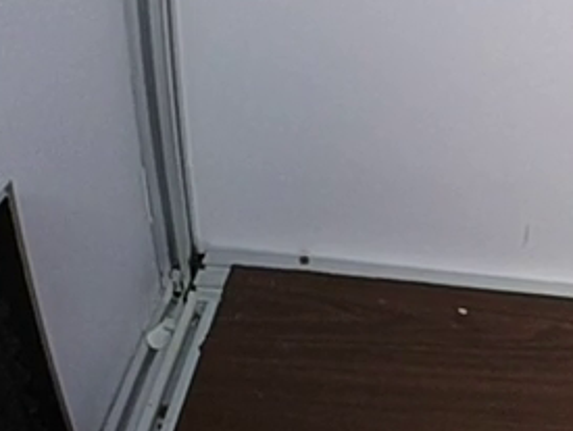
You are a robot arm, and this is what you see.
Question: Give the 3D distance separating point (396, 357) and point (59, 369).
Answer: 0.250 m or so.

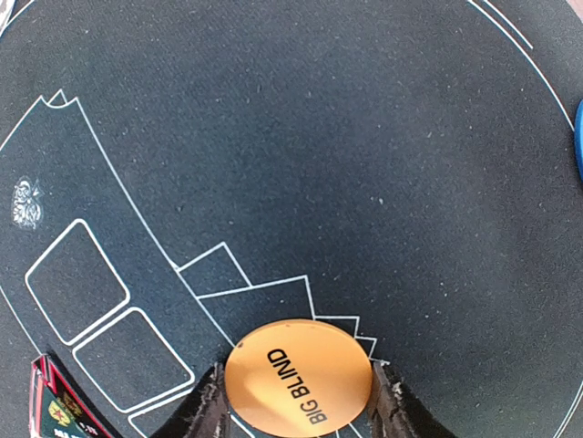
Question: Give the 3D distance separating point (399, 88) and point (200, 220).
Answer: 0.070 m or so.

